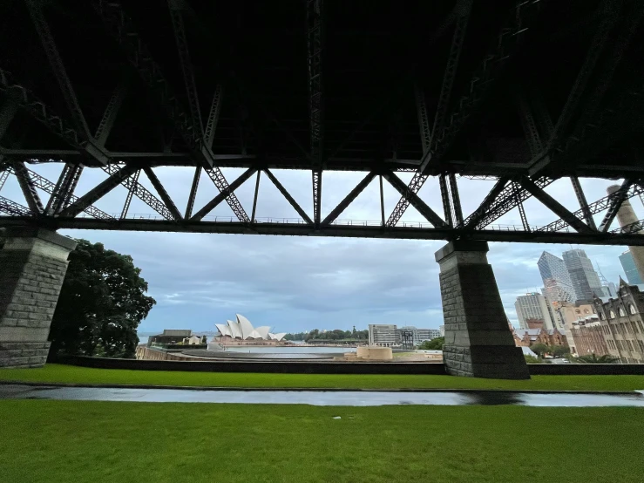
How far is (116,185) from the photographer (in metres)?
17.4

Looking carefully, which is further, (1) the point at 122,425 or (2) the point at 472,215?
(2) the point at 472,215

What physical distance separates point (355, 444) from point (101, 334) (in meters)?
27.9

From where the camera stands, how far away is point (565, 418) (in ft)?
22.1

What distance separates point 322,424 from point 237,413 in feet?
7.13

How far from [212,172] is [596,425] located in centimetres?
1628

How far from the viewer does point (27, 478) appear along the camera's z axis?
3.43m

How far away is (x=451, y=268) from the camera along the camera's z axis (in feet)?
56.0

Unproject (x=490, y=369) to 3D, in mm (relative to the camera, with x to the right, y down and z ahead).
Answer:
(8581, 6513, 14211)

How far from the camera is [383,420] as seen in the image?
245 inches

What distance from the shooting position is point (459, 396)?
32.1 feet

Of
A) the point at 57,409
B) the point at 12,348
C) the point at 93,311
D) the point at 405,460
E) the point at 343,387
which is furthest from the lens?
the point at 93,311

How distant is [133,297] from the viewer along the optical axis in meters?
27.8

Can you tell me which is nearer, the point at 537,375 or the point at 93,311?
the point at 537,375

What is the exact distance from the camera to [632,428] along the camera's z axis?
5.89 meters

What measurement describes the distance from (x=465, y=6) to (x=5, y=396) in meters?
18.5

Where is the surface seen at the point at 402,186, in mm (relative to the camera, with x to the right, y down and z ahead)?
(5118, -3532, 17781)

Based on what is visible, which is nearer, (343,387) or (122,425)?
(122,425)

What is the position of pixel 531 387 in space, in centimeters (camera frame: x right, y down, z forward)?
(882, 615, 1174)

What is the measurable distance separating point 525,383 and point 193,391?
14387mm

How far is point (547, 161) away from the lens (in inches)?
463

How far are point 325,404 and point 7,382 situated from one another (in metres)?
12.9

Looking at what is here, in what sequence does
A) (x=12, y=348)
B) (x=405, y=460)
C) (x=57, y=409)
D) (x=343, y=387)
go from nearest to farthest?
(x=405, y=460) → (x=57, y=409) → (x=343, y=387) → (x=12, y=348)
